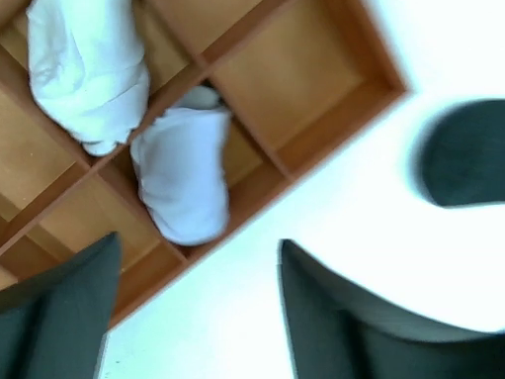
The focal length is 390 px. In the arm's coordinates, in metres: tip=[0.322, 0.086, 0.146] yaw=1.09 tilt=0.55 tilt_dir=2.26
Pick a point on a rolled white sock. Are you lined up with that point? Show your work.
Rolled white sock: pixel (184, 172)
Going straight down, the gripper lands at: (172, 179)
Error right in the image ≈ 0.007 m
Error up in the image ≈ 0.004 m
Image right, in the arm's axes = (cos(yaw), sin(yaw)) = (cos(1.09), sin(1.09)) = (0.462, 0.887)
Image up, in the arm's axes = (-sin(yaw), cos(yaw)) = (-0.887, 0.462)
Move = error right · image right + error up · image up = 0.007 · (0.462, 0.887) + 0.004 · (-0.887, 0.462) = (0.000, 0.008) m
Goal = tip + move = (0.322, 0.086) + (0.000, 0.008) = (0.322, 0.094) m
Distance to move = √(0.000² + 0.008²) = 0.008 m
Lined up (within 0.02 m)? 0.008 < 0.02, so yes
